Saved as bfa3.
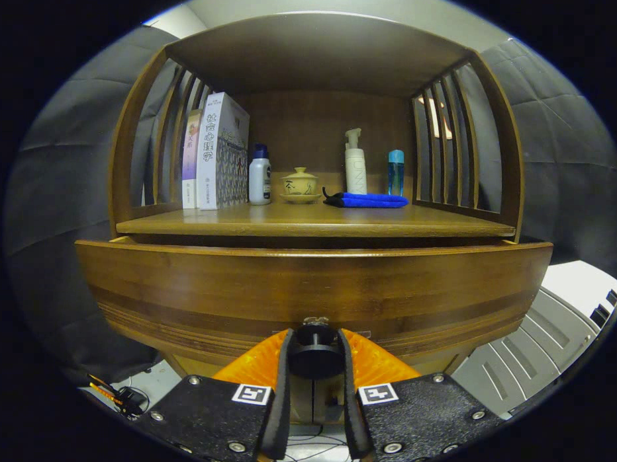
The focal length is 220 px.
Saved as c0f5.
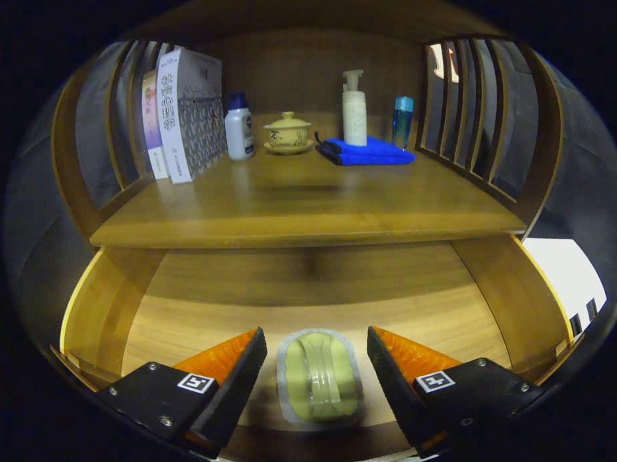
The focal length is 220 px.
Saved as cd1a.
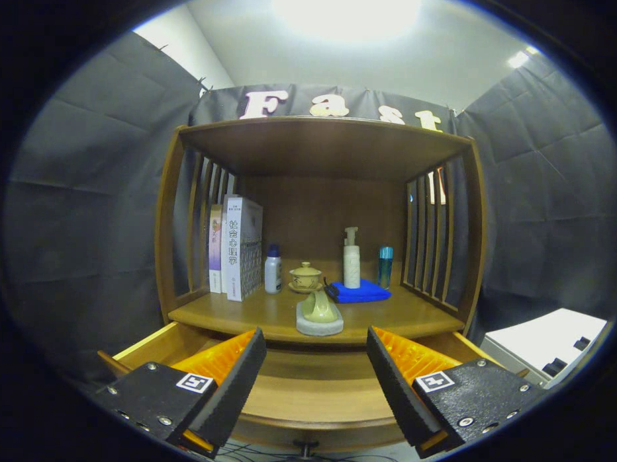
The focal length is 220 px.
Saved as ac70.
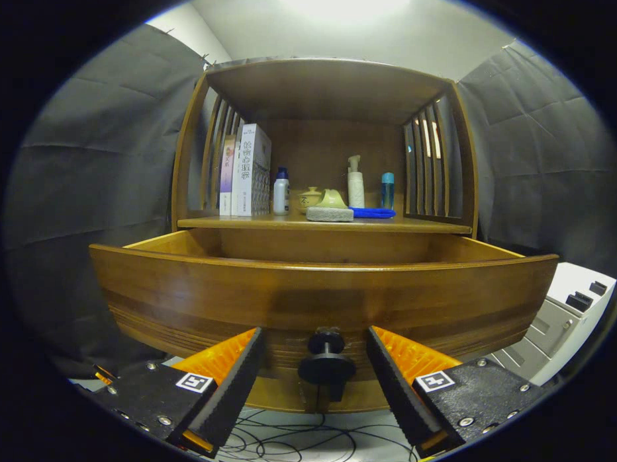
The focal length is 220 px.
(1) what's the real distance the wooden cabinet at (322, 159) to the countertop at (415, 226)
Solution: 44.4 centimeters.
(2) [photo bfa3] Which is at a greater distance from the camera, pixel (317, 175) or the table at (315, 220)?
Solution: Pixel (317, 175).
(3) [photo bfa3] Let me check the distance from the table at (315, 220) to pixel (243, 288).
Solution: 10.8 centimeters.
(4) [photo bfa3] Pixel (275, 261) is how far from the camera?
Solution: 14.0 centimeters.
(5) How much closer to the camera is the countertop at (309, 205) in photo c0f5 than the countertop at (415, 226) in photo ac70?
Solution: 11.4 centimeters.
